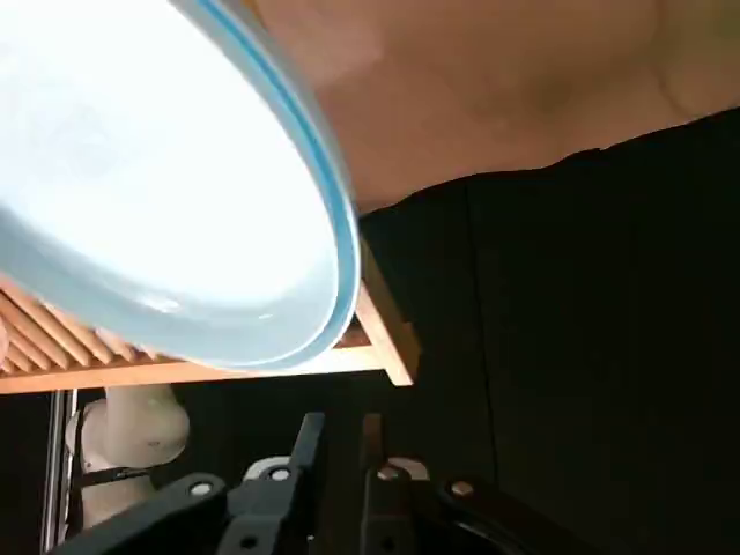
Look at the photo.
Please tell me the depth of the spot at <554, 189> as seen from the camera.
~59.7cm
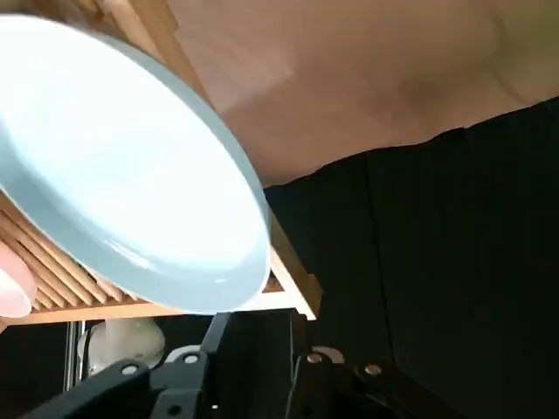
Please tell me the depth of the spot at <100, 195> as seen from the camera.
~22.5cm
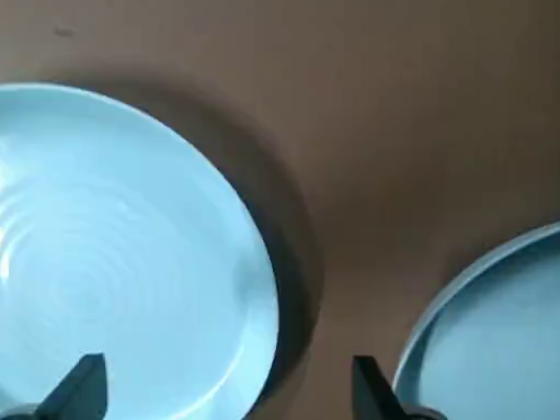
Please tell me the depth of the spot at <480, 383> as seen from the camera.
~20.3cm
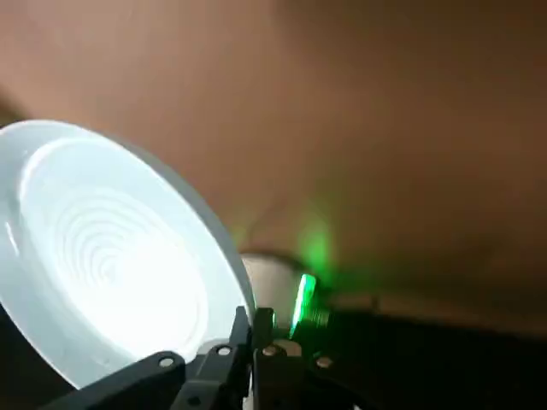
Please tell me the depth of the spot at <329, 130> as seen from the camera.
~31.8cm
